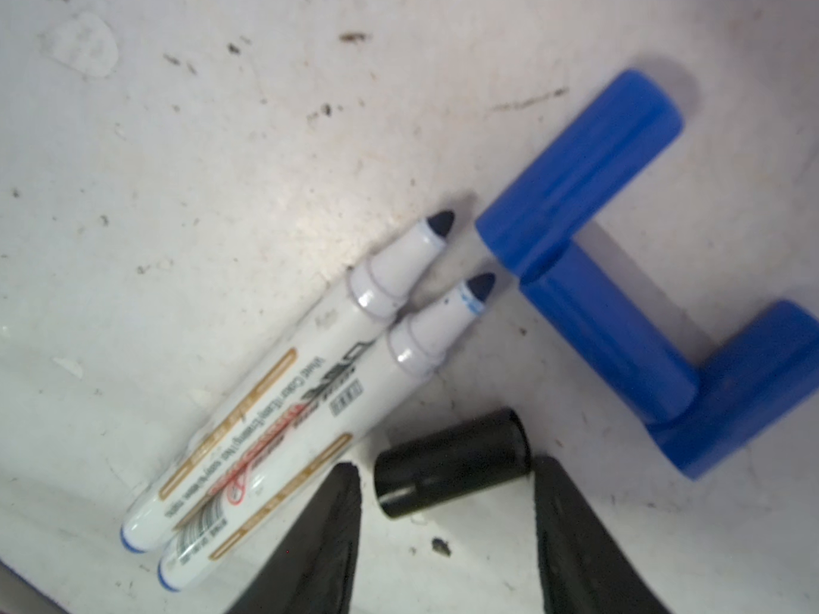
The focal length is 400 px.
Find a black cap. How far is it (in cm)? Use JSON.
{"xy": [455, 460], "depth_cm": 9.0}
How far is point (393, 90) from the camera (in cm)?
7.6
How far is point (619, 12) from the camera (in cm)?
6.6
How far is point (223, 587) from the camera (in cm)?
12.8
